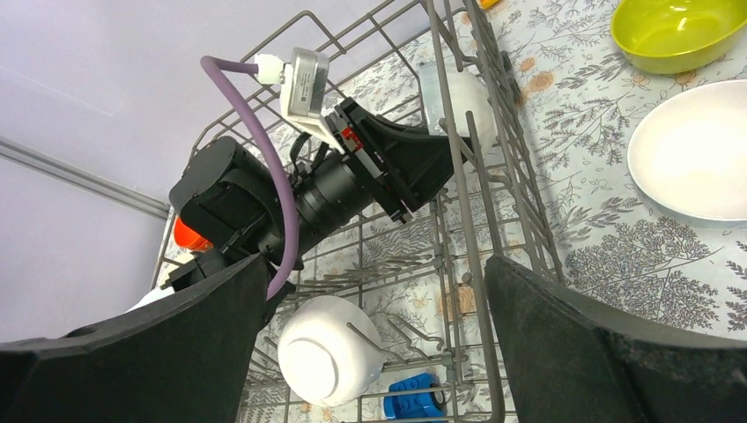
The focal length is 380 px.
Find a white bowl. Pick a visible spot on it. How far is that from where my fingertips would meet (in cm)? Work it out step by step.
Where the fingertips would meet: at (375, 263), depth ≈ 14.9 cm
White bowl: at (330, 363), depth ≈ 35.0 cm
Ahead = object depth - fingertip depth = 35.0 - 14.9 = 20.1 cm
Right of the fingertips ≈ -4.2 cm
Down from the fingertips ≈ 11.8 cm
Distance = sqrt(ahead^2 + right^2 + down^2) = sqrt(20.1^2 + (-4.2)^2 + 11.8^2) = 23.7 cm
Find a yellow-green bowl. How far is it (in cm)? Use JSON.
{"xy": [673, 34], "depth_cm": 38.9}
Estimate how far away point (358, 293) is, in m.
0.506
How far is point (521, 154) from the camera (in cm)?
42.5
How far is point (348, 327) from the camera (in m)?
0.359
